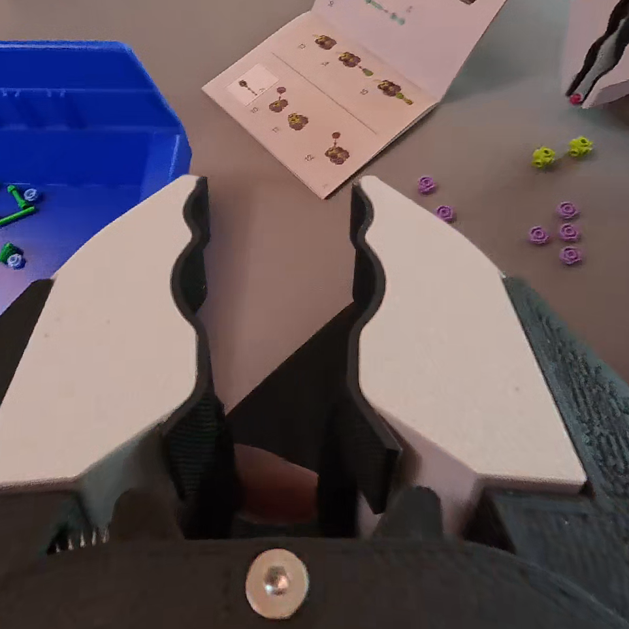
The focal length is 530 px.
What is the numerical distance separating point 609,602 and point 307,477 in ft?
0.651

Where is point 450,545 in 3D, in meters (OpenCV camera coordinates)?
(0.013, 0.022, 0.058)

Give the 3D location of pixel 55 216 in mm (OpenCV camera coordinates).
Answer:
(-155, -61, 299)

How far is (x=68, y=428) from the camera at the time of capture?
0.228 ft

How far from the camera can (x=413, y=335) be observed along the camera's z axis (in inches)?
3.31

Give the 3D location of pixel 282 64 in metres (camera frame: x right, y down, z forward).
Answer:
(-0.022, -0.171, 0.330)

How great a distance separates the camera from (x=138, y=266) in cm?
9.4

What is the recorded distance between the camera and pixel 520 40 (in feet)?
1.100

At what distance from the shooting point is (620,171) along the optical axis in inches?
11.98

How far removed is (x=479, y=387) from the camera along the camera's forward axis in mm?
78

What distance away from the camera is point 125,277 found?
92 millimetres

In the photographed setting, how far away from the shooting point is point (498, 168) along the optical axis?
12.08 inches

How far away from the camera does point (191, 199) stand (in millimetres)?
111
